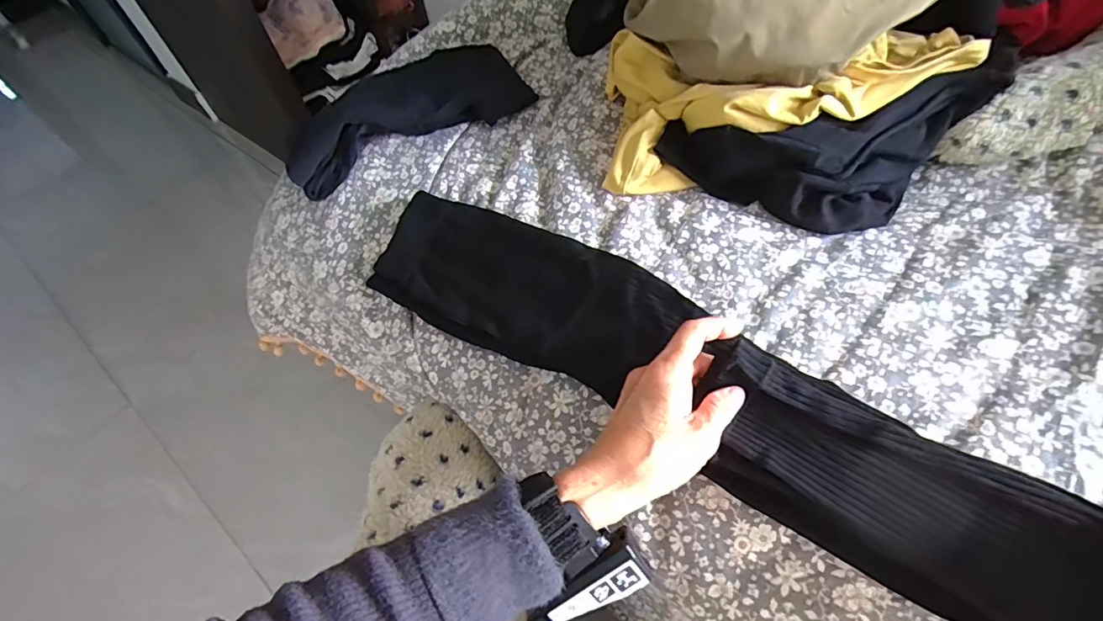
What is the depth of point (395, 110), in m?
0.547
